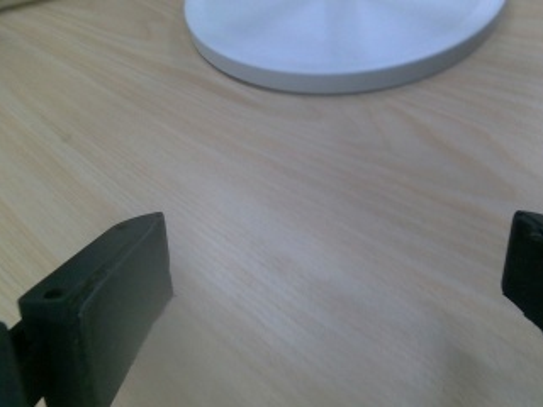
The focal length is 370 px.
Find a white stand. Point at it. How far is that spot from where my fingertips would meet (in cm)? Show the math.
Where the fingertips would meet: pixel (332, 224), depth: about 11.2 cm
White stand: pixel (297, 46), depth: about 20.3 cm
Forward = object depth - fingertip depth = 20.3 - 11.2 = 9.1 cm
Right of the fingertips: about -1.2 cm
Down from the fingertips: about -9.3 cm
Total distance = sqrt(forward^2 + right^2 + down^2) = sqrt(9.1^2 + (-1.2)^2 + (-9.3)^2) = 13.1 cm
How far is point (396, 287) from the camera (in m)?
0.134
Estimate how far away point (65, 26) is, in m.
0.270
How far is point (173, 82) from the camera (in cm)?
21.6
